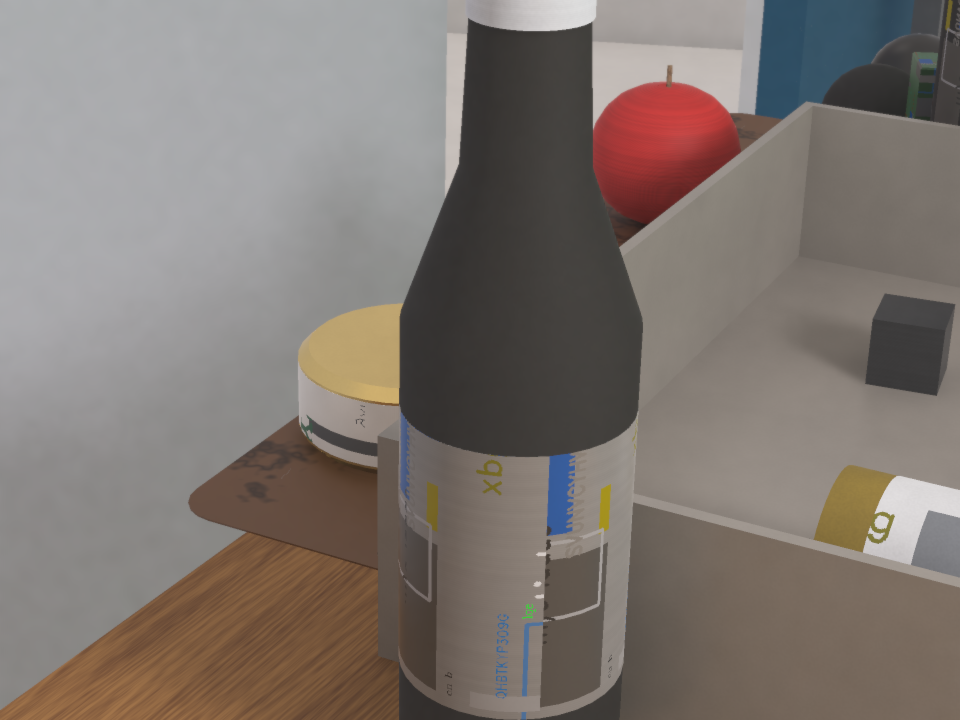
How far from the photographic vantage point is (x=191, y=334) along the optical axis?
1114 millimetres

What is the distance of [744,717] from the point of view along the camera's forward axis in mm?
522

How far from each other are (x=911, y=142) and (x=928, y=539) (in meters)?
0.324

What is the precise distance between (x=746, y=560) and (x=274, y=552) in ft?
0.626

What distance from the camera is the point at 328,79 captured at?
1182 mm

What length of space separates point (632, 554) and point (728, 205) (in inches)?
11.16

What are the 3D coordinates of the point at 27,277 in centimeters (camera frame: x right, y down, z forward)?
(-23.2, -4.2, 97.6)

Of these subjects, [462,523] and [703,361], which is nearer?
[462,523]

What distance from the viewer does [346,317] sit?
724mm

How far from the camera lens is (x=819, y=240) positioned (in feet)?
2.856

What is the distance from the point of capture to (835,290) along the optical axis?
842 millimetres

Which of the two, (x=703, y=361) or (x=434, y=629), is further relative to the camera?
(x=703, y=361)

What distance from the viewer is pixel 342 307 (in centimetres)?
125.8

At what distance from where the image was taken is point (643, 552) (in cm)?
51.8

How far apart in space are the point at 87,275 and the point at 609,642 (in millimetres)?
595

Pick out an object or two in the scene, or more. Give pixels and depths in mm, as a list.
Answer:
- cube [910,344]: 741 mm

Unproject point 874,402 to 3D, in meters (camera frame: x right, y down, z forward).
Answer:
(0.153, 0.016, 0.739)

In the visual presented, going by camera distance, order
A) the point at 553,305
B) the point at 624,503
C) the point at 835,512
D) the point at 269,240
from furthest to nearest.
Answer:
the point at 269,240 → the point at 835,512 → the point at 624,503 → the point at 553,305
